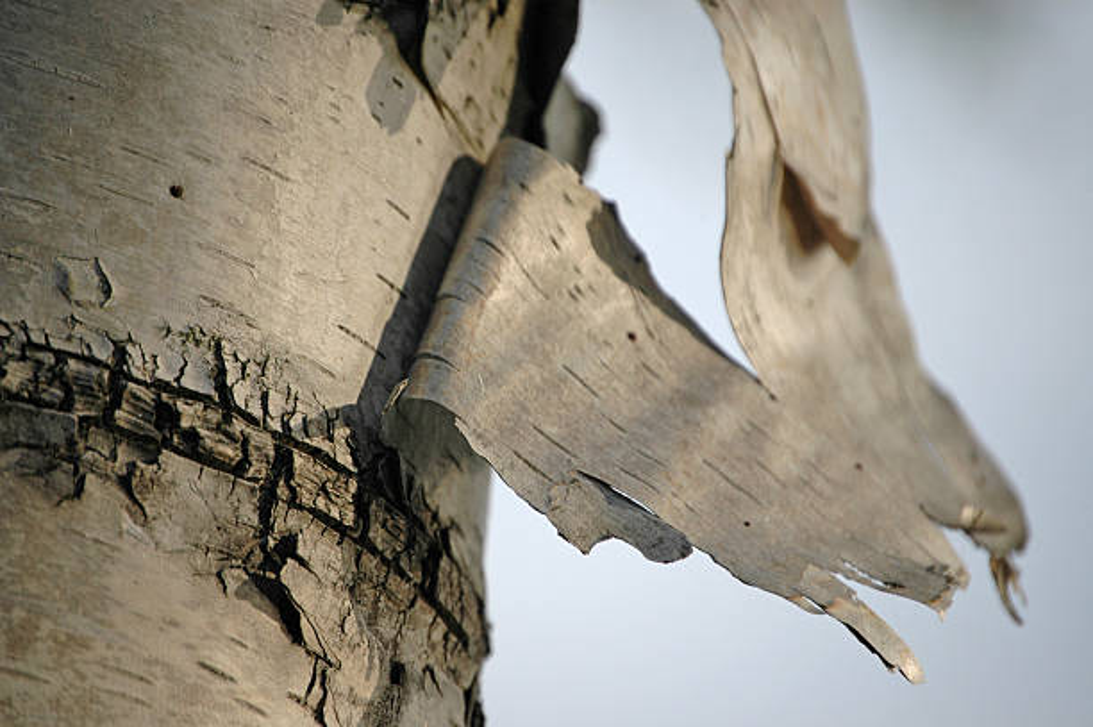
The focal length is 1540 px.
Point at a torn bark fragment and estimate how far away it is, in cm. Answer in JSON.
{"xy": [656, 413], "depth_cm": 29.8}
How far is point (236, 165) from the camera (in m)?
0.270
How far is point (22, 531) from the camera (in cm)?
23.7
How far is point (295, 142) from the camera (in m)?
0.278
